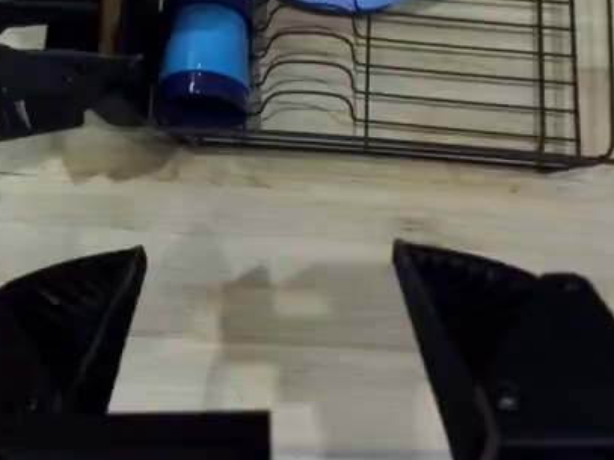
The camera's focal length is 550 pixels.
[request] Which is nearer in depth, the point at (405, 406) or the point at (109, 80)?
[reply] The point at (109, 80).
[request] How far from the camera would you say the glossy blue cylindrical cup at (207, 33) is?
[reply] 41.7 centimetres.
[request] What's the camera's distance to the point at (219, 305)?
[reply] 47.4 centimetres.
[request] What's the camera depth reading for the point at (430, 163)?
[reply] 51.2 centimetres.
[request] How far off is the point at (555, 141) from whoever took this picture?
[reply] 52.4 centimetres.
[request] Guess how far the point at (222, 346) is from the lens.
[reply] 46.9 centimetres.
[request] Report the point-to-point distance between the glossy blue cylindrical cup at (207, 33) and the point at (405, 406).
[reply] 34.4 centimetres.
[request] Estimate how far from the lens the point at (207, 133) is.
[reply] 44.7 centimetres.
